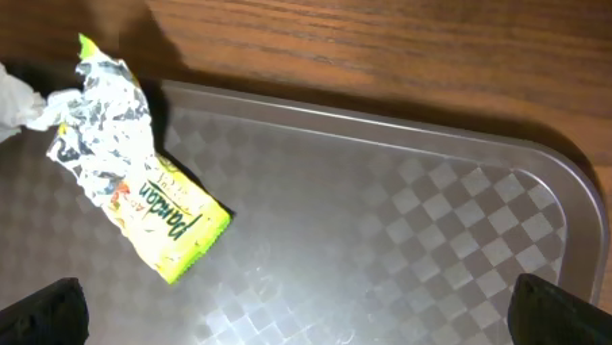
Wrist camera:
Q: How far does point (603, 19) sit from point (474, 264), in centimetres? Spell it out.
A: fifteen centimetres
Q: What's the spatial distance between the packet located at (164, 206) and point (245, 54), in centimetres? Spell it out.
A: eleven centimetres
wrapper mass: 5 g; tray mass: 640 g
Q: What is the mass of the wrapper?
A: 5 g
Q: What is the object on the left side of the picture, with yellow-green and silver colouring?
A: It is a crumpled, yellow-green and silver wrapper with the word "pandan" on it.
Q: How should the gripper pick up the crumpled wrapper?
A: Pinch it gently by its middle.
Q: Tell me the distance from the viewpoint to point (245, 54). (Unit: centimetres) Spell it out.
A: twenty-seven centimetres
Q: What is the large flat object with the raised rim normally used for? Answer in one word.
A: Serving
